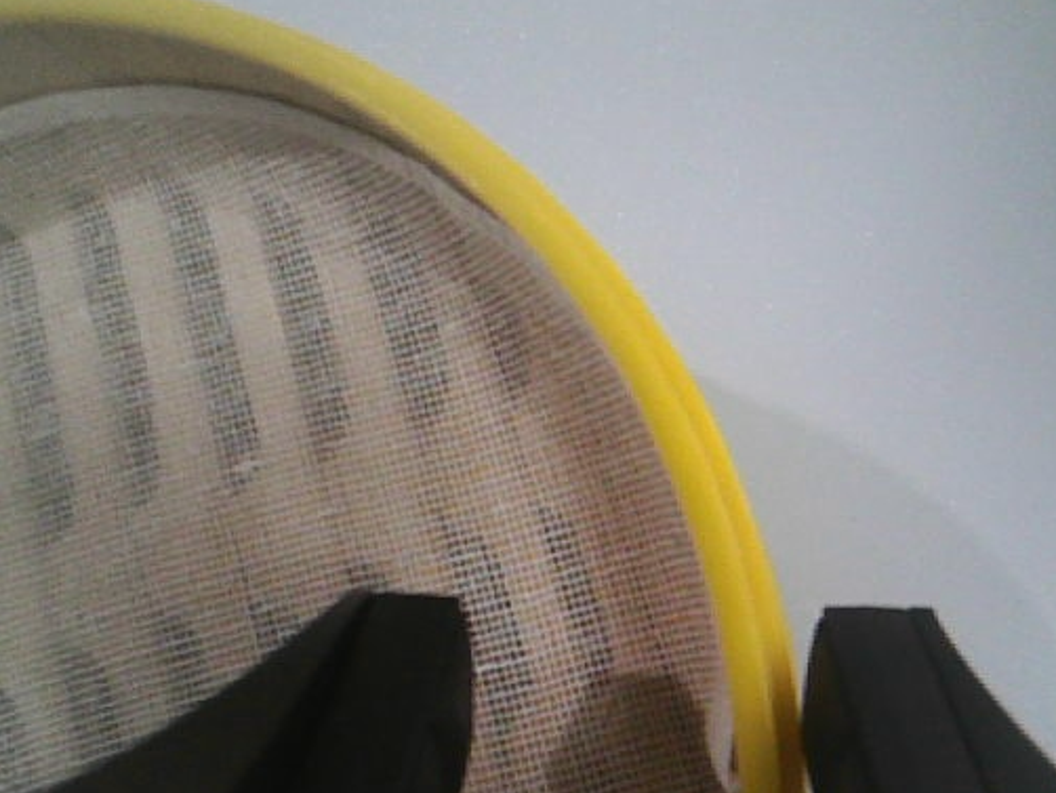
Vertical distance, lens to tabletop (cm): 25
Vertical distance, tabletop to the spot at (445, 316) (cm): 10
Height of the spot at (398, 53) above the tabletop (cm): 0
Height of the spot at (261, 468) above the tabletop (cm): 10
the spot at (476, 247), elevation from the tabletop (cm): 11
